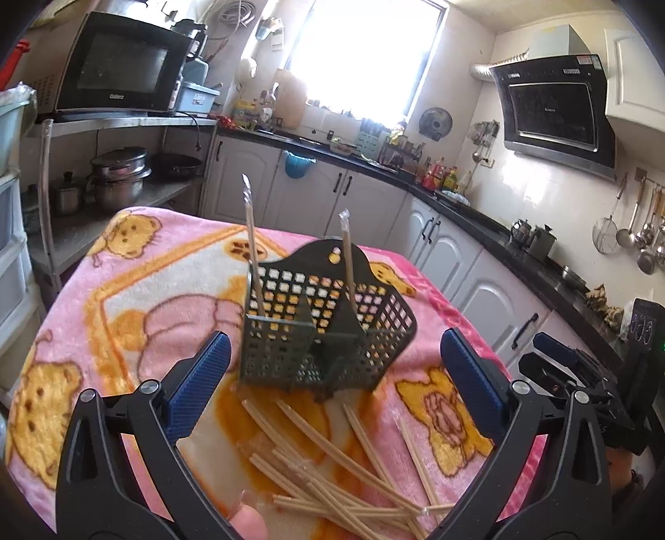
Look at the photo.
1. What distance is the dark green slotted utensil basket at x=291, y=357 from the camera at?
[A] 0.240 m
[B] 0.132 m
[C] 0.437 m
A
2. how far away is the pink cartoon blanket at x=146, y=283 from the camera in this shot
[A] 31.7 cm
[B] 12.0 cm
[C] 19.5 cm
A
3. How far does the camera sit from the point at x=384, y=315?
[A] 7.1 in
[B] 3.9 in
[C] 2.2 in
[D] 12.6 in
D
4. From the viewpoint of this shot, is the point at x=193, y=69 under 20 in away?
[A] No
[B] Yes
A
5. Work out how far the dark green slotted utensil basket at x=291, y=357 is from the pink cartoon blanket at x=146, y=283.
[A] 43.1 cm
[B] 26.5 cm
B
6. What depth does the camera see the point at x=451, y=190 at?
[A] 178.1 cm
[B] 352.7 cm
A
